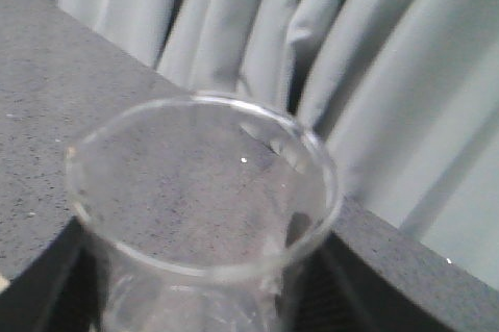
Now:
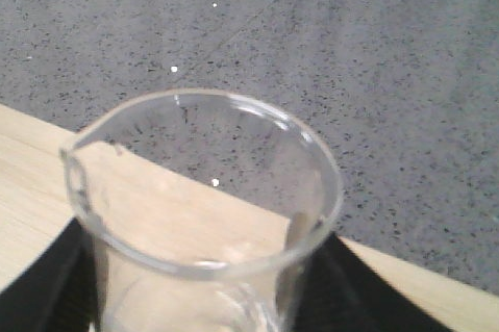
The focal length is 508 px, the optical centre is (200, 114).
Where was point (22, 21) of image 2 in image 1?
[32, 166]
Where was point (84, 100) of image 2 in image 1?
hidden
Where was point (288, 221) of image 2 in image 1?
moved
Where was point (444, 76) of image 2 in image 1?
hidden
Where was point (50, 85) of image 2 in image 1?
hidden
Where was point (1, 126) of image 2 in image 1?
hidden
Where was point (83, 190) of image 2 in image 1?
moved
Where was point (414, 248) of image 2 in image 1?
out of view
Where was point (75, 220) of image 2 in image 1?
on the gripper
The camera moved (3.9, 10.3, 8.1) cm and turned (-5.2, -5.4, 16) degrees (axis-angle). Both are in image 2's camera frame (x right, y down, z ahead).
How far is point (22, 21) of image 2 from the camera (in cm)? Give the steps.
In image 1: (32, 166)
Lens distortion: small
Corrected for the turn = (32, 166) rotated by (5.2, 5.4, -16) degrees = (98, 156)
Parallax in y = 156 - 21 = 135 px
Pixels from centre = 156 - 114 = 42 px
Depth = (focal length · move down - pixels from centre · move ahead) / parallax = (508 · 10.3 - 42 · 8.1) / 135 = (5232.4 - 340.2) / 135 = 4892.2 / 135 = 36.2 cm
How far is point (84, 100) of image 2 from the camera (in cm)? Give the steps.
In image 1: hidden, so can't triangulate
Depth by eye ≈ 28.8 cm
